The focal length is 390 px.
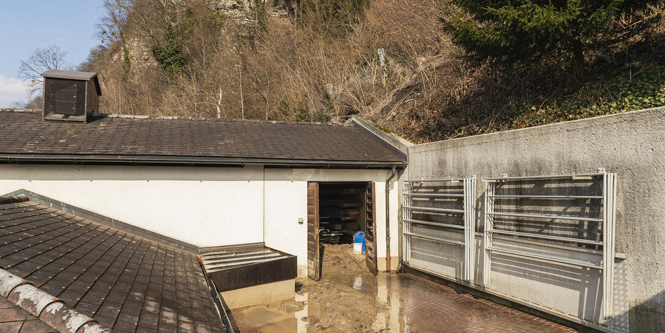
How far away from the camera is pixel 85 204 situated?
780 cm

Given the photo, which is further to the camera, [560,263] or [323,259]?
[323,259]

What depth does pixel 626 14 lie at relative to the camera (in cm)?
838

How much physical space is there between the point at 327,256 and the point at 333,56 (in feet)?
40.2

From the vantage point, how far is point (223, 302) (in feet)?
21.6

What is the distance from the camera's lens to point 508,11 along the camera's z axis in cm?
803

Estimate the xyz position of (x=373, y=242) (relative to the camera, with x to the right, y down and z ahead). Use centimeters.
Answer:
(105, 197, 1014)

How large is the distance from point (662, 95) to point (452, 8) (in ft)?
30.9

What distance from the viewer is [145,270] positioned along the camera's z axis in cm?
488

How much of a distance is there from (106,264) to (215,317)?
1.44 metres

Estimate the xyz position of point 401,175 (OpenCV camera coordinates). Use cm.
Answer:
(187, 23, 1060)

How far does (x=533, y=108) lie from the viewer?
9727 millimetres

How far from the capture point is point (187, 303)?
409 centimetres

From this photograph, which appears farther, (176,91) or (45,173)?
(176,91)

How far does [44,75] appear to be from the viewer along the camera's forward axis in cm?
921

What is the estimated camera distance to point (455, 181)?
342 inches

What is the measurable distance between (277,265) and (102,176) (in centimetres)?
402

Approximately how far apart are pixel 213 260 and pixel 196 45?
78.1 ft

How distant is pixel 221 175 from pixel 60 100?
4287 mm

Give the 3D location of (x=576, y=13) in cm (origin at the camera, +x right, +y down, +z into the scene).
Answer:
(464, -290, 744)

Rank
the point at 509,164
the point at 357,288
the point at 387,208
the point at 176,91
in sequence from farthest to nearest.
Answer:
1. the point at 176,91
2. the point at 387,208
3. the point at 357,288
4. the point at 509,164

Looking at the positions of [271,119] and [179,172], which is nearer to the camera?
[179,172]

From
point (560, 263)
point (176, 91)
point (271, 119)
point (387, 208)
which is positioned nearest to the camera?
point (560, 263)
